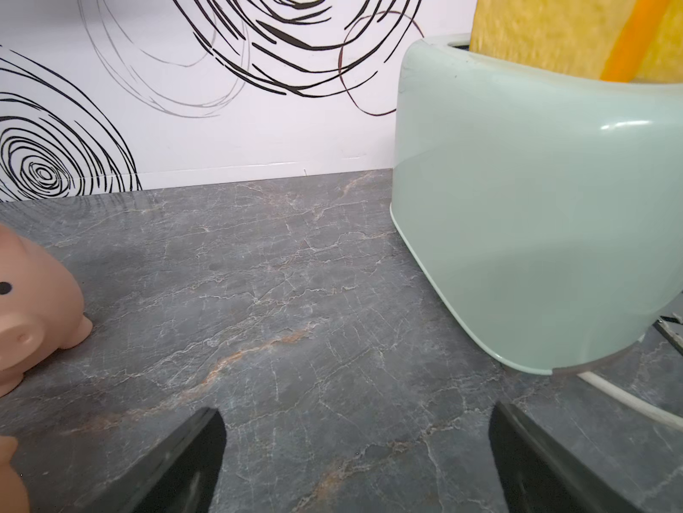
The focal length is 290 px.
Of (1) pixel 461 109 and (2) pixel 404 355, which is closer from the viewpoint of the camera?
(1) pixel 461 109

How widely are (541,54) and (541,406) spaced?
0.632 feet

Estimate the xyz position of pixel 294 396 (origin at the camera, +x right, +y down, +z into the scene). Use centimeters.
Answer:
(-3.2, 9.1, 20.3)

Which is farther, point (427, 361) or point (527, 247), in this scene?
point (427, 361)

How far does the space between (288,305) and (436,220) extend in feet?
0.48

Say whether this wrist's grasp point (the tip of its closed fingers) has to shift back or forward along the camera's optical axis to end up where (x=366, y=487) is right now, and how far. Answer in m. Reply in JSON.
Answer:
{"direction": "forward", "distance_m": 0.067}

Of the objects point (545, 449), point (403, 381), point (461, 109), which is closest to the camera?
point (545, 449)

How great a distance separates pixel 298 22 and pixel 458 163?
32.3 centimetres

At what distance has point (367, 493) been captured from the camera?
0.16 meters

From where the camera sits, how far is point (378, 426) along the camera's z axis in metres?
0.18

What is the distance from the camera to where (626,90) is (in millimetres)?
101

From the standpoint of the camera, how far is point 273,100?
16.51 inches

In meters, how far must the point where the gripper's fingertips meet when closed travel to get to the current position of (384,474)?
0.10

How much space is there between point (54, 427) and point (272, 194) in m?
0.30

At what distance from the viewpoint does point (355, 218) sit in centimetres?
35.0

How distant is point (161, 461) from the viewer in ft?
0.22

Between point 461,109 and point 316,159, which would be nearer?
point 461,109

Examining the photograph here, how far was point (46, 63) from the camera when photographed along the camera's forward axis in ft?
1.32

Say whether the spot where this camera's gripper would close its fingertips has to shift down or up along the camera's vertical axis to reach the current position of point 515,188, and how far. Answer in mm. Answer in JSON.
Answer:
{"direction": "up", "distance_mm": 82}

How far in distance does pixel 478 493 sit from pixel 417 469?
34 mm

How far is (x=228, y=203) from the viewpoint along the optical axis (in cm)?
40.2

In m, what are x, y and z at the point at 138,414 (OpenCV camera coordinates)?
(-0.140, 0.102, 0.207)

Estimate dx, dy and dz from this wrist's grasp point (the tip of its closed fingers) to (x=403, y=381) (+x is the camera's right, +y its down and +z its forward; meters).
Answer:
(0.034, 0.032, 0.107)

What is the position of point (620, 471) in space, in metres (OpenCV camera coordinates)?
(0.156, 0.112, 0.153)

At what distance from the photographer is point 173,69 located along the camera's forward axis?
401 millimetres

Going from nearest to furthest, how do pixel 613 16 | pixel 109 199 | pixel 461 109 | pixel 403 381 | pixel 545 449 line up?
pixel 545 449
pixel 613 16
pixel 461 109
pixel 403 381
pixel 109 199

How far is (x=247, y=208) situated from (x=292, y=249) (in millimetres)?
112
